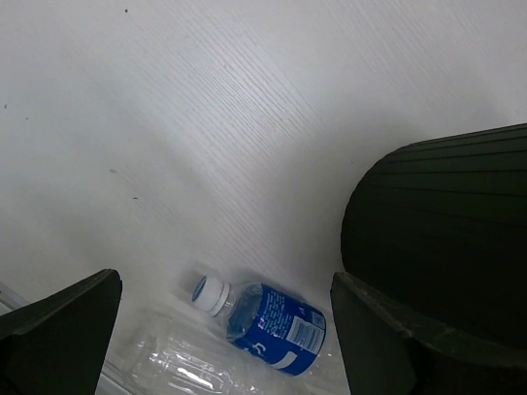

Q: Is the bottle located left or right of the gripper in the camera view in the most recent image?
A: left
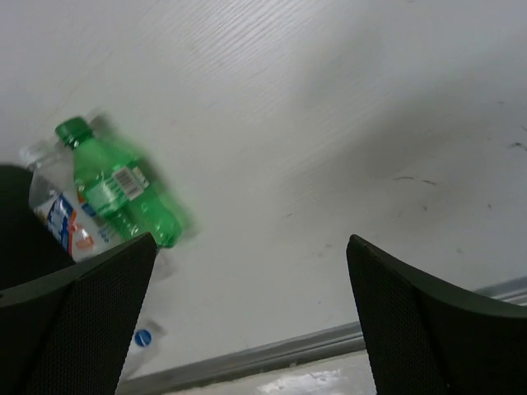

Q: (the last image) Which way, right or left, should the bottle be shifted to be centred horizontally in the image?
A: right
